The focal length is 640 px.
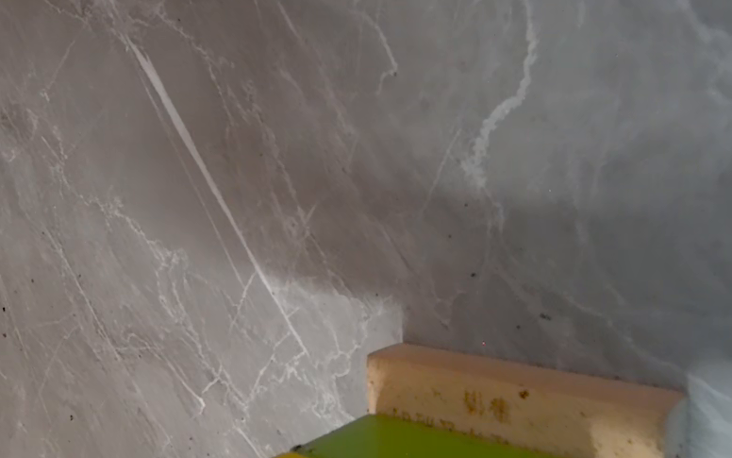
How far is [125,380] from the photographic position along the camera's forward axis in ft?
0.956

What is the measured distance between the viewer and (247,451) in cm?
22.9

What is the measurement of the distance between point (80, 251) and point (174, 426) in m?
0.095

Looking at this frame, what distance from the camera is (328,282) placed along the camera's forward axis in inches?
7.43

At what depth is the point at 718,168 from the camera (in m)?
0.111

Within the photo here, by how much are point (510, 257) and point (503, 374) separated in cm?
2.5

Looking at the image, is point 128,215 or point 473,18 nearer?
point 473,18

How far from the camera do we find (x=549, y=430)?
0.124 meters

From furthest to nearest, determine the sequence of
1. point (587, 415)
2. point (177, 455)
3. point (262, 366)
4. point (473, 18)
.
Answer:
point (177, 455)
point (262, 366)
point (473, 18)
point (587, 415)

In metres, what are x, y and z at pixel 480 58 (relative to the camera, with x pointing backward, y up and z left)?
(-0.145, 0.035, -0.026)

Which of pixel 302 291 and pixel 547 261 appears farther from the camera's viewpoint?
pixel 302 291

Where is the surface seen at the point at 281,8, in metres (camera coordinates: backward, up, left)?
(-0.191, 0.058, 0.023)

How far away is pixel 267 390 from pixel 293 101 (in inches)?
3.56

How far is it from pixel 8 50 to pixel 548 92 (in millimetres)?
301

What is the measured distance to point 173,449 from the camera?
0.269 meters

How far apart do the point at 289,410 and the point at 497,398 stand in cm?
9.6

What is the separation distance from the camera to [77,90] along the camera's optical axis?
0.950 feet

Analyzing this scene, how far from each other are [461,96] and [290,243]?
0.248 feet

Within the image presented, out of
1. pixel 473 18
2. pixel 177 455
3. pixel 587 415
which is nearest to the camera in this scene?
pixel 587 415

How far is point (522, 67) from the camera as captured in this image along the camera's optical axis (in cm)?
13.8

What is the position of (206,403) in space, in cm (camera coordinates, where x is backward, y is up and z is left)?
(-24.6, -6.4, 6.1)

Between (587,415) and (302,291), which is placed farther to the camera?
(302,291)

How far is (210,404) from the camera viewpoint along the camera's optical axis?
24.4cm
